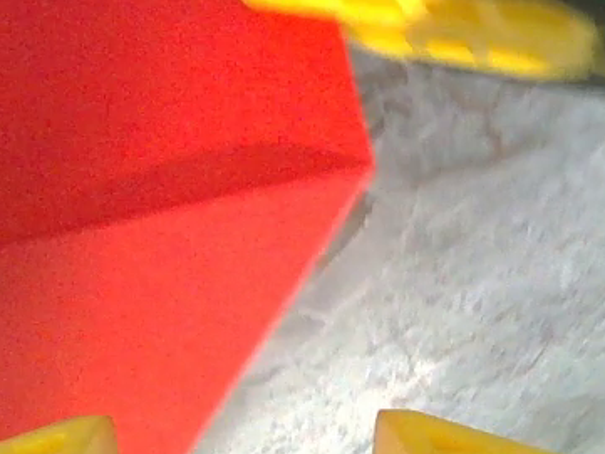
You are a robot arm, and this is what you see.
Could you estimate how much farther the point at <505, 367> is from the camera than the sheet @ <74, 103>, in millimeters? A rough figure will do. The point at <505, 367> is 62 millimetres farther back.
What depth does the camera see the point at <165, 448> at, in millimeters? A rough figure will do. It's about 121 millimetres away.
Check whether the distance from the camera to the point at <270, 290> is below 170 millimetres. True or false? True.
